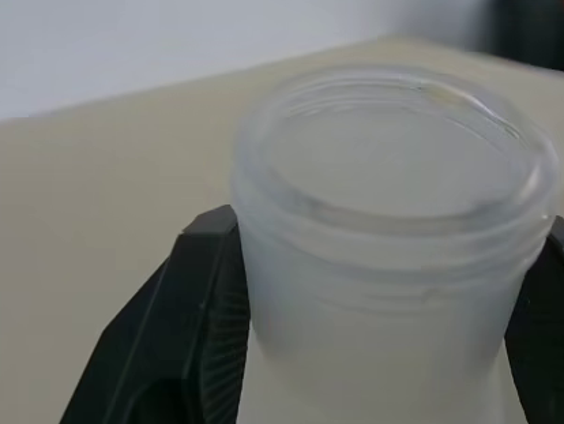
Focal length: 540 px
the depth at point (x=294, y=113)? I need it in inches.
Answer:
Seen from the camera, point (x=294, y=113) lies at a depth of 3.5 in.
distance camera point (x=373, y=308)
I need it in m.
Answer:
Point (x=373, y=308) appears at a camera distance of 0.068 m.
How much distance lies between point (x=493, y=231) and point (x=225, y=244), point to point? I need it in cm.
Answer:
The Euclidean distance from point (x=493, y=231) to point (x=225, y=244) measures 3.6 cm.
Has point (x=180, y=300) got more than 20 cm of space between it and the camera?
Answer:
no
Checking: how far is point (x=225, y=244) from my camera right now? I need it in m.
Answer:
The estimated depth of point (x=225, y=244) from the camera is 0.075 m.
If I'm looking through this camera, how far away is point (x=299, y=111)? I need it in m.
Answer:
The distance from the camera to point (x=299, y=111) is 0.090 m.
